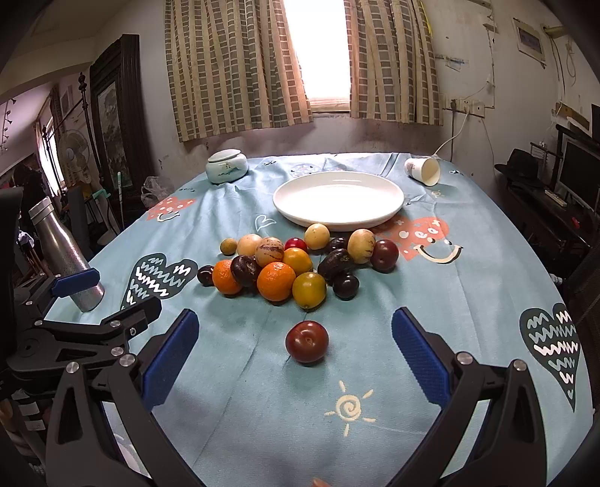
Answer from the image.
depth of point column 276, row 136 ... 122.2 cm
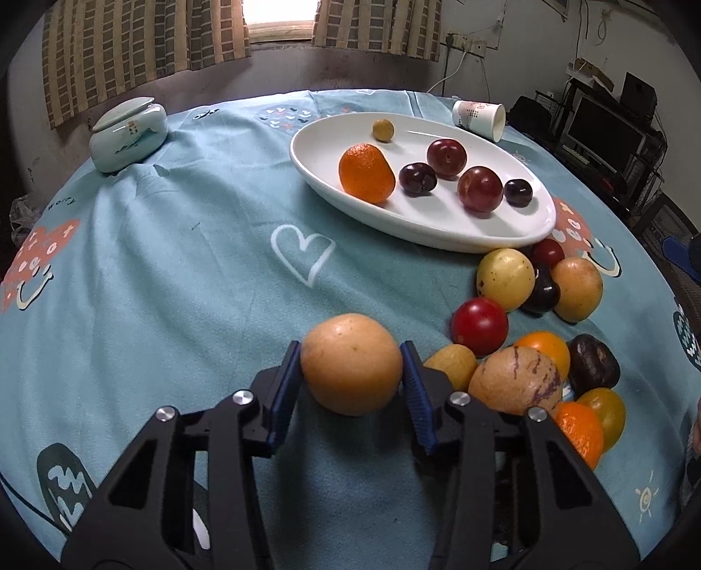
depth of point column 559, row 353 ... 9.7 cm
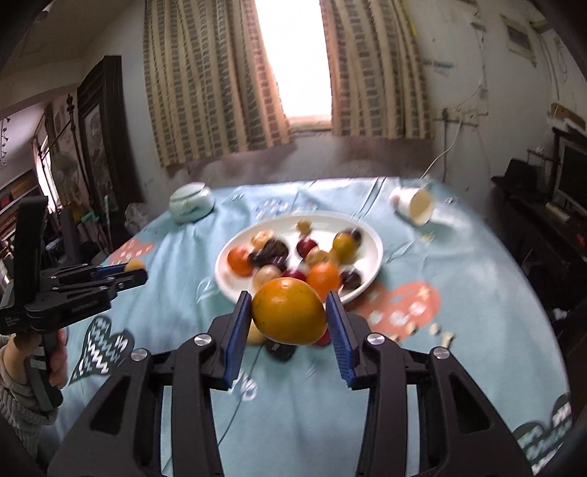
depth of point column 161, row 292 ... 34.4 cm
